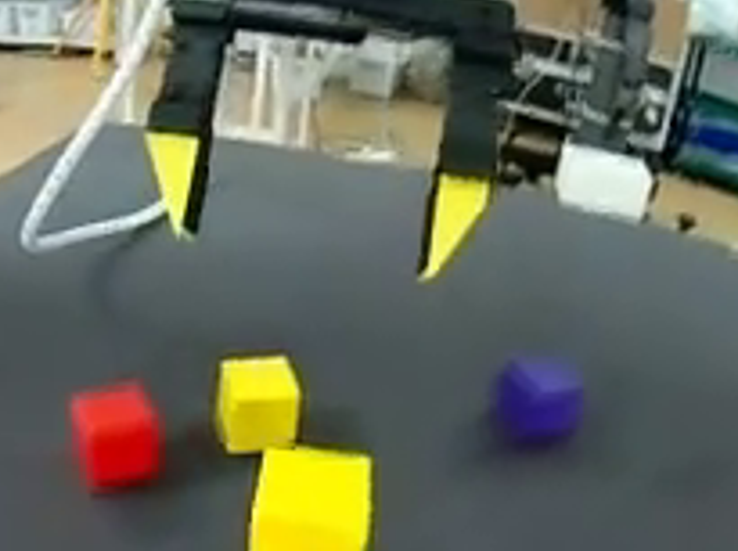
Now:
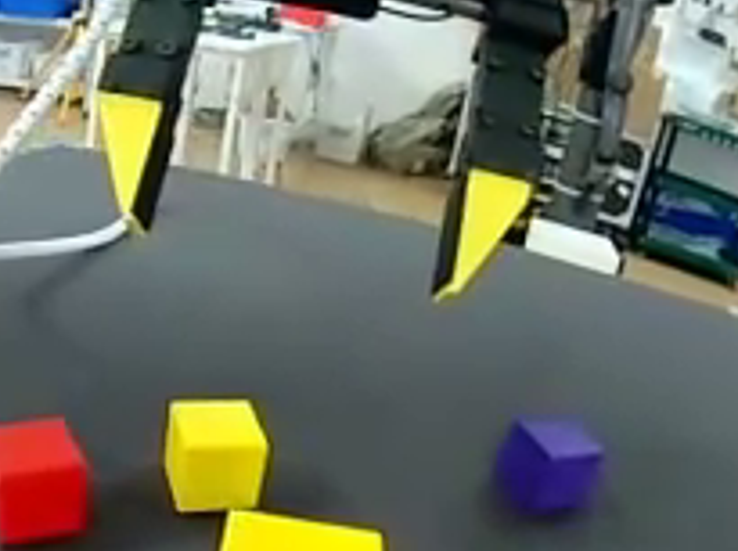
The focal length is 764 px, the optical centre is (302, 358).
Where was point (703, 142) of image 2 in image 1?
[732, 61]
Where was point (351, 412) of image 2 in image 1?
[374, 360]
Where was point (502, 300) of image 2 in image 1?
[507, 252]
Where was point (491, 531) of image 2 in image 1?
[491, 457]
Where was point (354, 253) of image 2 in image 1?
[375, 214]
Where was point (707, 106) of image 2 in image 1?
[734, 24]
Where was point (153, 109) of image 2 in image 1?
[191, 143]
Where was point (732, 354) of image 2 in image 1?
[732, 301]
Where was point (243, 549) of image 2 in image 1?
[276, 479]
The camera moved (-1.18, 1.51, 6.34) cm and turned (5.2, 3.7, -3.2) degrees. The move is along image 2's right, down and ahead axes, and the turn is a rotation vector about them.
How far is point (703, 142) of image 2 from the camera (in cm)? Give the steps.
Match in image 1: (732, 61)
Lens distortion: too large to triangulate
Depth by eye ≈ 368.2 cm
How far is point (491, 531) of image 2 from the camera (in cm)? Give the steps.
Match in image 1: (491, 457)
Lens distortion: too large to triangulate
Depth by eye ≈ 29.4 cm
